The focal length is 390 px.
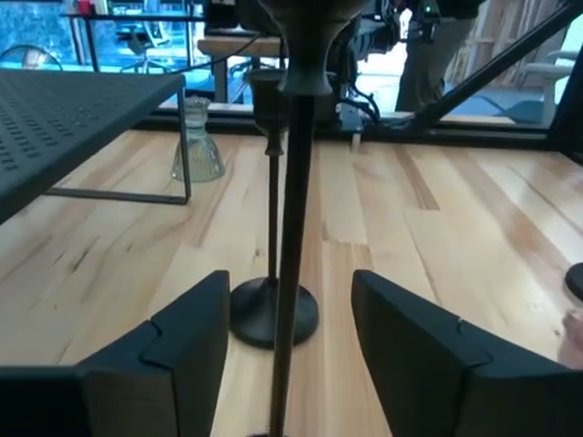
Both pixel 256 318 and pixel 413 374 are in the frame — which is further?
pixel 256 318

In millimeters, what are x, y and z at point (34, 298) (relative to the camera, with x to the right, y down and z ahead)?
(-205, 64, 295)

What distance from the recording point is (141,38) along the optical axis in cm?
424.5

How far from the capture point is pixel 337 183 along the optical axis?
1.665 feet

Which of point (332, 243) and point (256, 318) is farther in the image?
point (332, 243)

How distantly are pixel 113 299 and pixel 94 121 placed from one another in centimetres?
14.1

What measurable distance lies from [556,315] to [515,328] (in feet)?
0.139

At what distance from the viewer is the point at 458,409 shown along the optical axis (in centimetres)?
6.2

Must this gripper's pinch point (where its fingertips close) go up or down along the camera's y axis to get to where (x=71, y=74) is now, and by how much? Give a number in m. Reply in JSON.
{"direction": "up", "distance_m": 0.159}

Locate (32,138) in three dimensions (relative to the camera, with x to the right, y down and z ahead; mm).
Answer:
(-145, -45, 207)

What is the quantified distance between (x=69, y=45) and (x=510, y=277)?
499.5 cm

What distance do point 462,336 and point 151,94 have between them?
0.980 feet

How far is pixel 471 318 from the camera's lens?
310mm

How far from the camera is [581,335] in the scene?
0.571ft

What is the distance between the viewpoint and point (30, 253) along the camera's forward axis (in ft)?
1.131

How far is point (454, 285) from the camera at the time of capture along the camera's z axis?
343 millimetres

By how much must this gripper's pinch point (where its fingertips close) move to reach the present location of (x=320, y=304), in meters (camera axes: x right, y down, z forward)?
(0.021, 0.047, 0.203)

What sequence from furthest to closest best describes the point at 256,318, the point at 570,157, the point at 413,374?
the point at 570,157, the point at 256,318, the point at 413,374

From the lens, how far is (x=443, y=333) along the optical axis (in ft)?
0.235

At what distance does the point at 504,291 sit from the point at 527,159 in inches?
14.08

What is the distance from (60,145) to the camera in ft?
0.659

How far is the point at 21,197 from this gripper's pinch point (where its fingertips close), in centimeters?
13.3

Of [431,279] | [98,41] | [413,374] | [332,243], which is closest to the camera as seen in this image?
[413,374]

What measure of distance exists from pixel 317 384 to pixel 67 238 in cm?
27.8

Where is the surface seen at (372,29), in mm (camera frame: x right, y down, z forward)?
(149, -352, 749)

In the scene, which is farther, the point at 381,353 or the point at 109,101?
the point at 109,101

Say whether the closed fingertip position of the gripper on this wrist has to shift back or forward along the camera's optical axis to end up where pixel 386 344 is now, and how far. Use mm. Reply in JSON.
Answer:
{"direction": "back", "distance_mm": 24}
